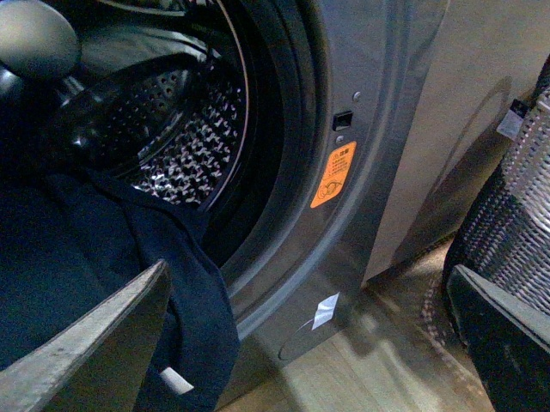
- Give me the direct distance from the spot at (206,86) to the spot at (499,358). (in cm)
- approx 70.3 centimetres
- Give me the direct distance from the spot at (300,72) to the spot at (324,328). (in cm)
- approx 43.3 centimetres
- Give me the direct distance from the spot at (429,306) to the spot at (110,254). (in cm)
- approx 62.7 centimetres
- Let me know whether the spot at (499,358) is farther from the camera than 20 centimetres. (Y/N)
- N
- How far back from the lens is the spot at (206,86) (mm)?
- It's roughly 692 millimetres from the lens.
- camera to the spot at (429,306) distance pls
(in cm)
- Looks like 69.0 centimetres.
